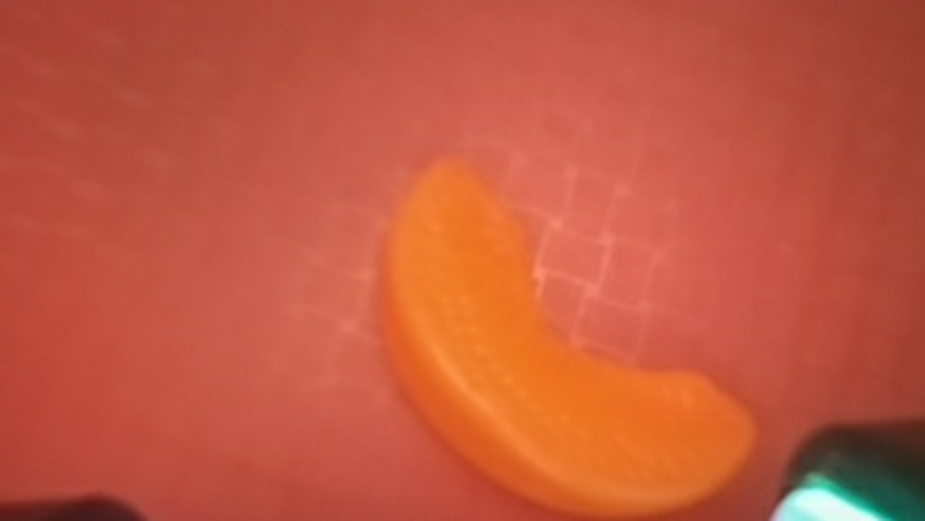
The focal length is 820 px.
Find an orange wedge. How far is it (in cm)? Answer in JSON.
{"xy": [536, 360], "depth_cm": 10.8}
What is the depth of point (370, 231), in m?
0.124
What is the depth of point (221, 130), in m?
0.126
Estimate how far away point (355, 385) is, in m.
0.120
